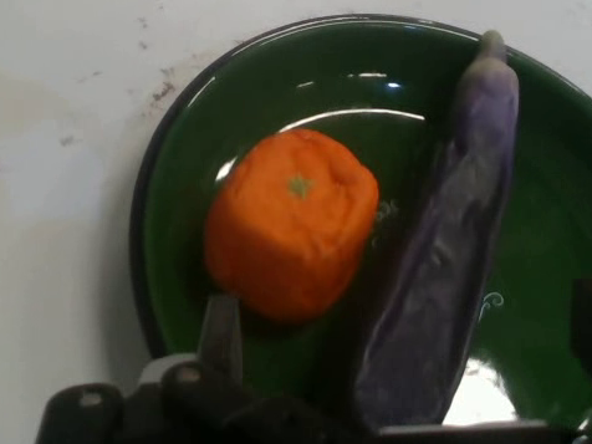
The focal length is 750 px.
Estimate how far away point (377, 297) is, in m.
0.26
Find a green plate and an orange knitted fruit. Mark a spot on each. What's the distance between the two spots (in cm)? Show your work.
Green plate: at (368, 80), depth ≈ 34.9 cm
Orange knitted fruit: at (291, 215), depth ≈ 25.3 cm
Offset across the image ≈ 7.0 cm
Depth offset = 34.9 − 25.3 = 9.6 cm
Distance = √(offset across the image² + depth offset²) = √(7.0² + 9.6²) = 11.9 cm
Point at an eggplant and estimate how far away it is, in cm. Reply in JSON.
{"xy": [407, 368], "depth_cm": 24.1}
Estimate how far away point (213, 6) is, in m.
0.37
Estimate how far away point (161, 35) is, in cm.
35.1
